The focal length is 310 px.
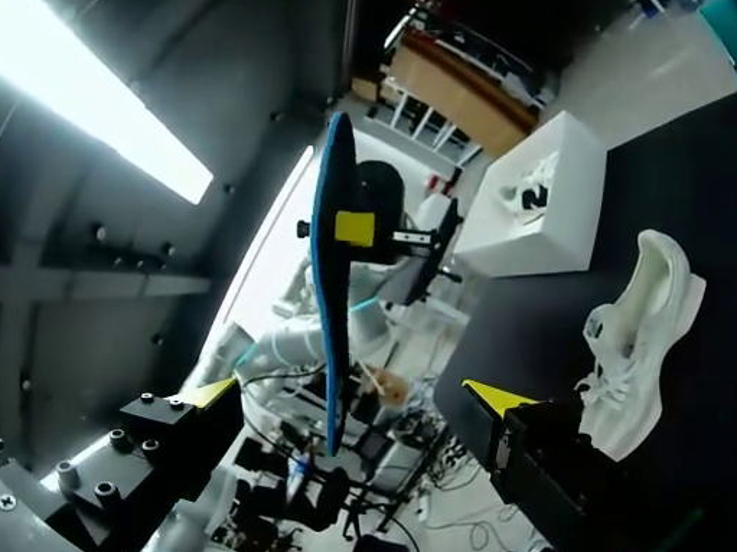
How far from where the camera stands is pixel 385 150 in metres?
4.97

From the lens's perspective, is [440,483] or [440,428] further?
[440,428]

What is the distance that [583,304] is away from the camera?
43.8 centimetres

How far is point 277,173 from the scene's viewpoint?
4741 mm

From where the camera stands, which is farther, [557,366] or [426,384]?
[426,384]

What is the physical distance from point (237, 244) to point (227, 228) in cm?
33.2

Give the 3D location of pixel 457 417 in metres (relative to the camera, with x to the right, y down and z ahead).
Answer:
(0.211, 0.327, 0.635)

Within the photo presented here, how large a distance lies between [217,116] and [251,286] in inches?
106.54

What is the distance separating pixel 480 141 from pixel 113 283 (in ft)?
14.57

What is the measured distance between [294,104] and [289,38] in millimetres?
1550

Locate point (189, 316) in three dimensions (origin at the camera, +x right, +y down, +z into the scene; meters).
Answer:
(-3.071, 0.697, 4.594)

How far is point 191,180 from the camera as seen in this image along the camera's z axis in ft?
6.56

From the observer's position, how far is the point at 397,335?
13.520 feet

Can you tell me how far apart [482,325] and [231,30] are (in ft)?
11.66

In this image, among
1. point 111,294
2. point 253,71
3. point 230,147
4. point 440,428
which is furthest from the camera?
point 230,147

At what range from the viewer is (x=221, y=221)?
465.0cm

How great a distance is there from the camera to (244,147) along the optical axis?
13.779ft

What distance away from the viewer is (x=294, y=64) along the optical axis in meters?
3.90

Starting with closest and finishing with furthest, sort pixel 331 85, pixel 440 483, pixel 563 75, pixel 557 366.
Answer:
1. pixel 557 366
2. pixel 440 483
3. pixel 563 75
4. pixel 331 85

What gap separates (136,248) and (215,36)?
2518 millimetres

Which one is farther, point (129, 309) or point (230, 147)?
point (230, 147)

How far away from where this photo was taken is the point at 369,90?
14.387 feet

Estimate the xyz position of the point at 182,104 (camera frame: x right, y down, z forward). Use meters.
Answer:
(-1.891, -1.787, 2.355)
